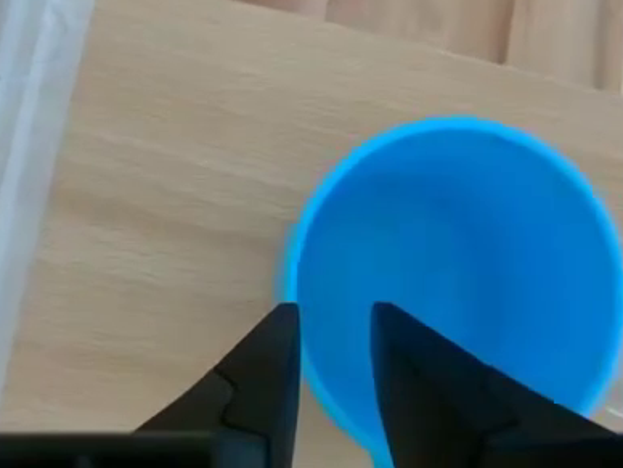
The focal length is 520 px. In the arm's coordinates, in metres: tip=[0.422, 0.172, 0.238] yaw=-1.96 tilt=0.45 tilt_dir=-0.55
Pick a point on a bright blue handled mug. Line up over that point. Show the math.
Bright blue handled mug: at (455, 227)
Spot straight below the gripper: (298, 299)
Gap right in the picture ~ 0.055 m
Gap up in the picture ~ 0.028 m
Picture right, in the arm's axes = (cos(yaw), sin(yaw)) = (cos(-1.96), sin(-1.96)) = (-0.379, -0.925)
Picture up, in the arm's axes = (-sin(yaw), cos(yaw)) = (0.925, -0.379)
Move = gap right * picture right + gap up * picture up = 0.055 * (-0.379, -0.925) + 0.028 * (0.925, -0.379) = (0.005, -0.061) m
Target = tip + move = (0.422, 0.172) + (0.005, -0.061) = (0.427, 0.111) m
Distance to move = sqrt(0.005**2 + (-0.061)**2) = 0.061 m
Lined up before the move (within 0.02 m)? 0.061 >= 0.02, so no
